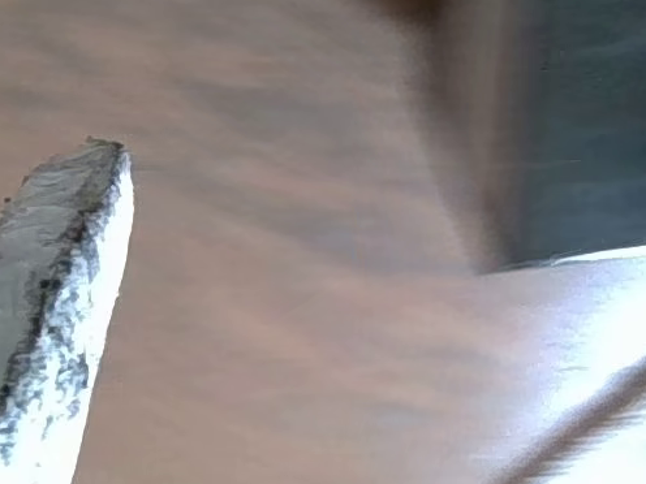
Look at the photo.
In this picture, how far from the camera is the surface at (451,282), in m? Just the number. 0.472
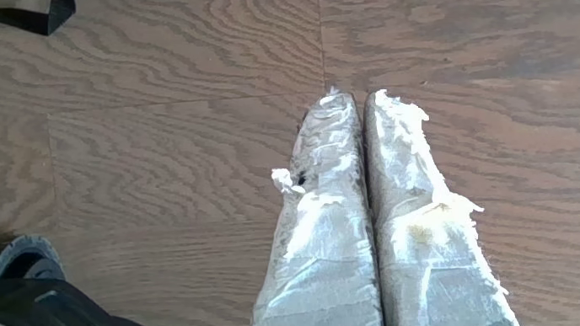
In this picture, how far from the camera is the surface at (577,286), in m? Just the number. 0.556
